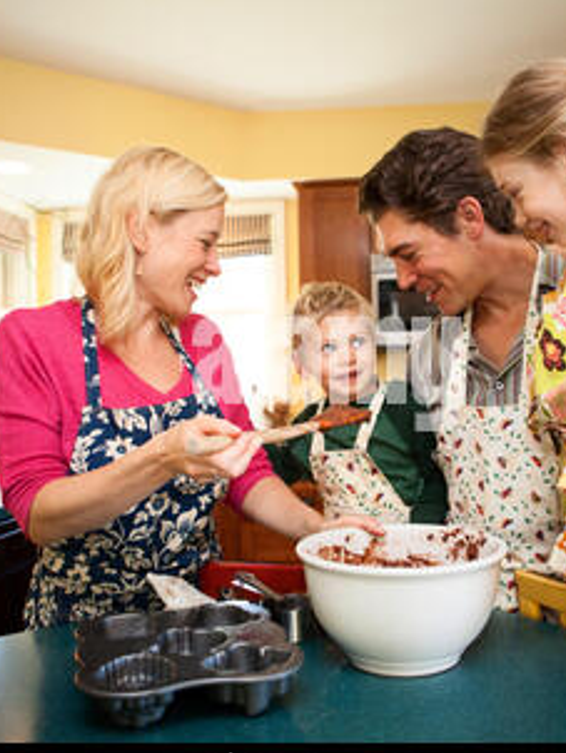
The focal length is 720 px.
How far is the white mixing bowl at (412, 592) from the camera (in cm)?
79.3
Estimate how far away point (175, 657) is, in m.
0.788
